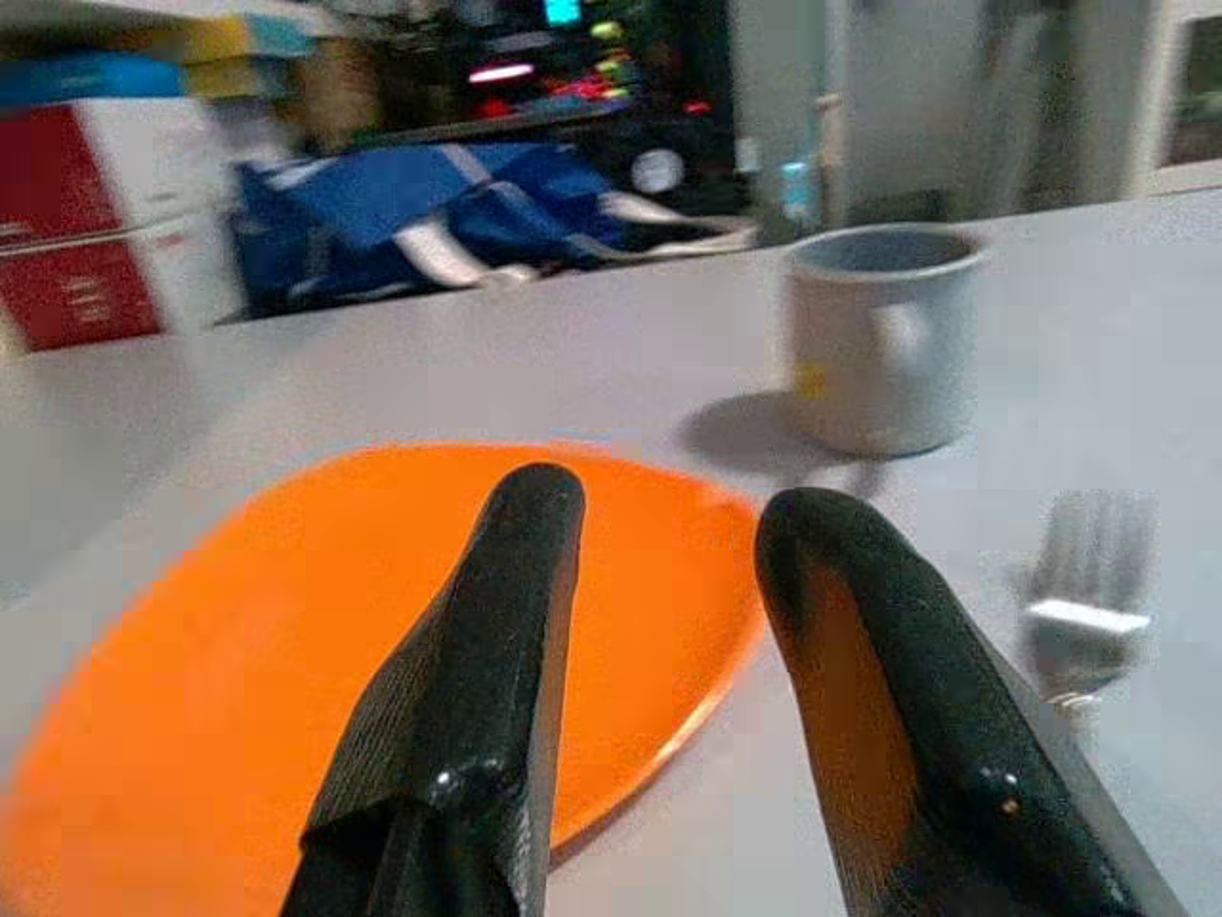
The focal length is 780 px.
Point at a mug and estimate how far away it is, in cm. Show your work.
Location: (881, 295)
Endpoints: (791, 340), (974, 340)
Size in pixels = 974 - 791 = 183 px
Physical size ≈ 7.1 cm
Distance from the camera = focal length × physical size / size in pixels = 780 × 7.1 / 183 = 30.3 cm
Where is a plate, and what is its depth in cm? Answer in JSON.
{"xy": [167, 778], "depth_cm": 20.8}
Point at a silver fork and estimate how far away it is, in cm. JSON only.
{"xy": [1089, 629], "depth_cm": 21.8}
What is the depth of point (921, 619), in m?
0.069
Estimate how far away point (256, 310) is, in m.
0.818
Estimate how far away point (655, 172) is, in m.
0.920
